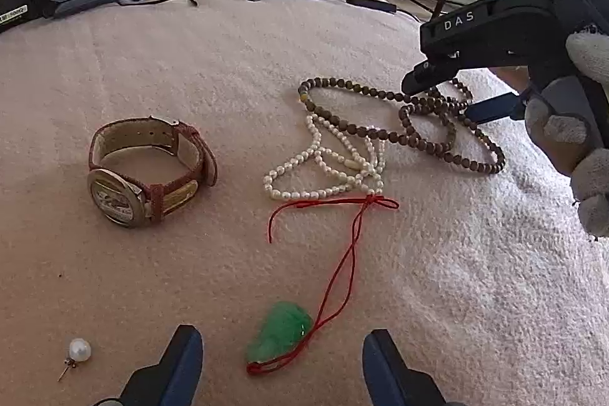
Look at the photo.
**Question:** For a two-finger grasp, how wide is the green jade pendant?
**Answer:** It measures about 0.6 in.

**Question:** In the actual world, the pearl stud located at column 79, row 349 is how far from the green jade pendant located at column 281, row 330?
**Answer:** About 2.9 in apart.

